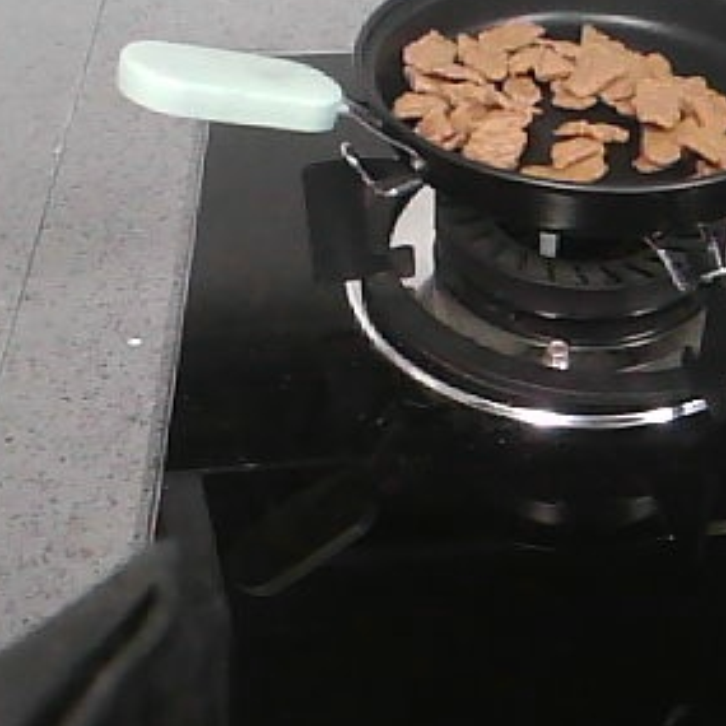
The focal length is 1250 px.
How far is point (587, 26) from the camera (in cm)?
47.5
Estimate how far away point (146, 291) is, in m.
0.47
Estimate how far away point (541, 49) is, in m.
0.46
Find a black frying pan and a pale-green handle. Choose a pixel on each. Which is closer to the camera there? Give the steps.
Black frying pan: at (724, 31), depth ≈ 46.3 cm
Pale-green handle: at (174, 80), depth ≈ 34.2 cm
Compare the depths: 34.2 < 46.3
Answer: pale-green handle
